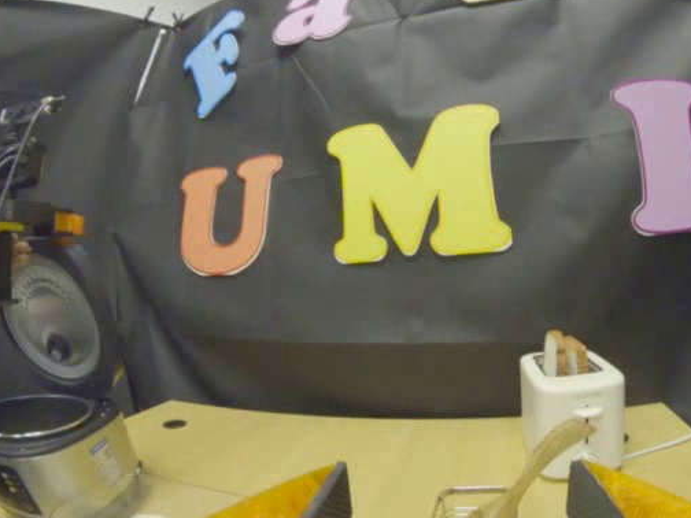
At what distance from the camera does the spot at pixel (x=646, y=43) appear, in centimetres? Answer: 61.7 centimetres
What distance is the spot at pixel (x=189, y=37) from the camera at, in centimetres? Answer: 131.4 centimetres
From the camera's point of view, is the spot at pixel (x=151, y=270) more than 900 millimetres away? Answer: Yes
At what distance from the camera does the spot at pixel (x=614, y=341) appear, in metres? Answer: 0.656 metres
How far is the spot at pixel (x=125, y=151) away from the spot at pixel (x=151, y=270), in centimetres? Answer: 52.7 centimetres
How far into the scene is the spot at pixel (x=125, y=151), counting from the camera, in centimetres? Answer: 136.0 centimetres
